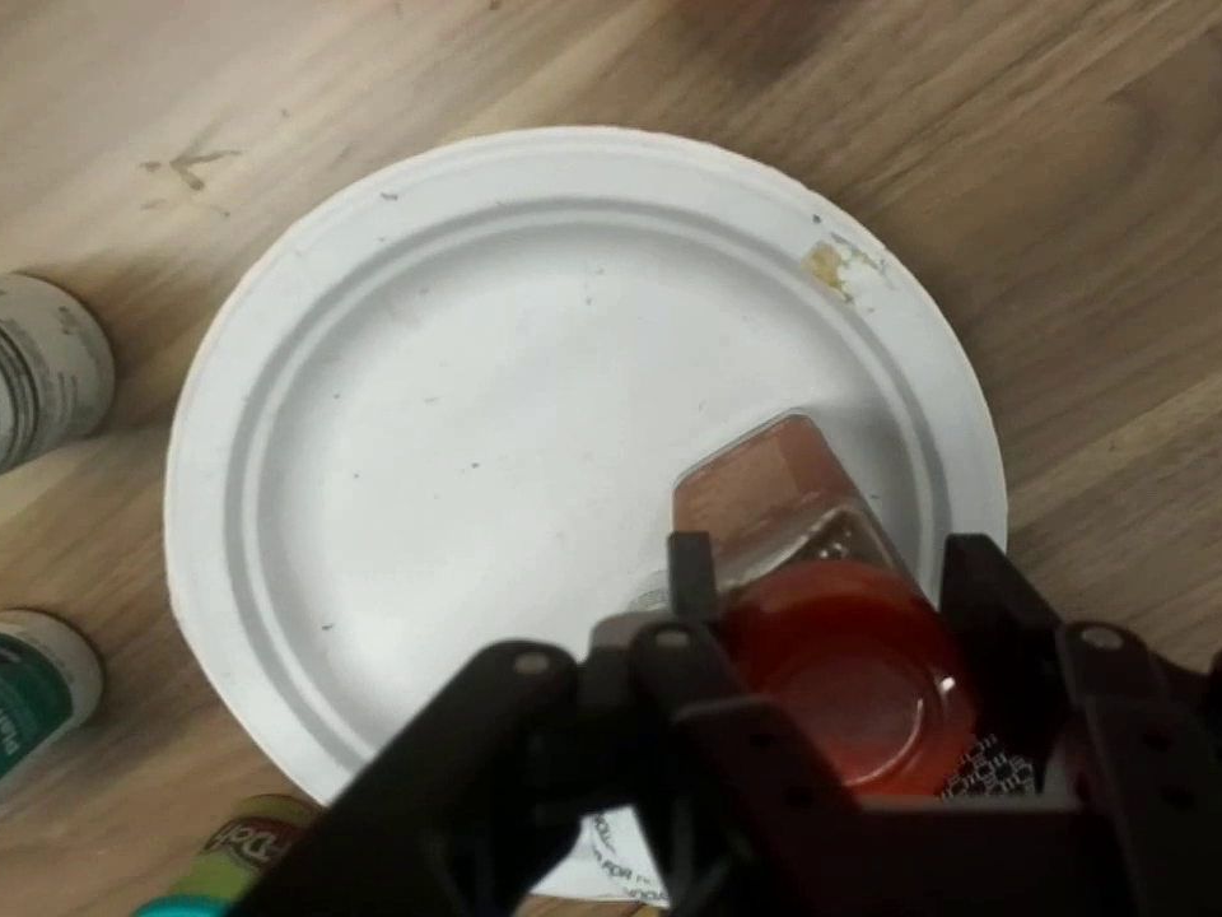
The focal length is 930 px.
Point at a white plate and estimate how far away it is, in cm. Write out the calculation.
Location: (570, 297)
Edges: (167, 547), (922, 291)
Apparent size = sqrt((922 - 167)**2 + (547 - 291)**2) = 797 px
Actual size ~ 20.2 cm
Distance = focal length * actual size / apparent size = 930 * 20.2 / 797 = 23.6 cm
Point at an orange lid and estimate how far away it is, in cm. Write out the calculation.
Location: (842, 647)
Edges: (771, 574), (959, 765)
Apparent size = sqrt((959 - 771)**2 + (765 - 574)**2) = 268 px
Actual size ~ 4.3 cm
Distance = focal length * actual size / apparent size = 930 * 4.3 / 268 = 14.9 cm
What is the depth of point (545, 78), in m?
0.224
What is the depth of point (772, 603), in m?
0.155
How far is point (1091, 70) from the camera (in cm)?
22.1
